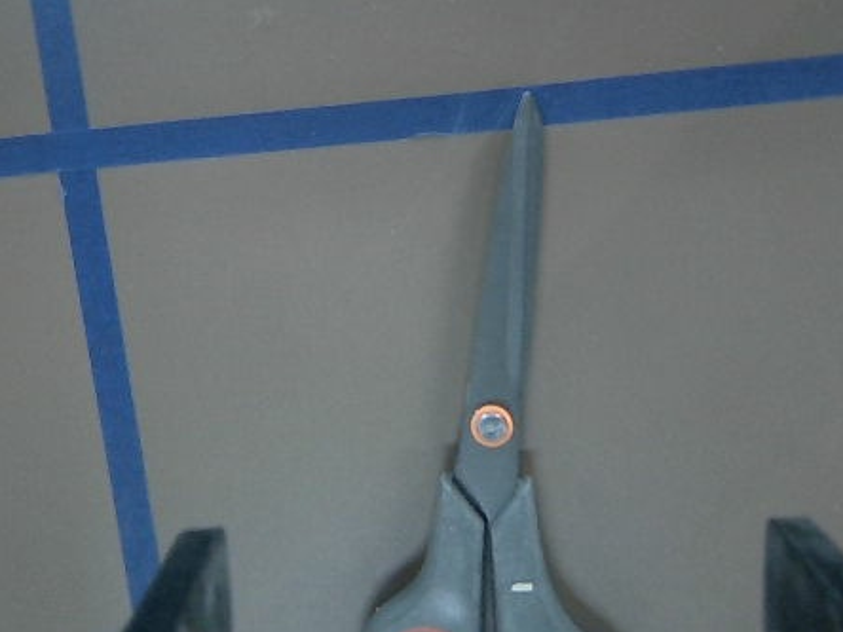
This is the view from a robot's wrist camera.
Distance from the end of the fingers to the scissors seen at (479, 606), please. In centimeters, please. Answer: 7.6 cm
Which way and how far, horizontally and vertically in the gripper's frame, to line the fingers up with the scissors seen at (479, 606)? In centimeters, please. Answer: right 0.1 cm, then down 4.6 cm
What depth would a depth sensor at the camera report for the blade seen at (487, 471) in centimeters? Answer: 22.2 cm
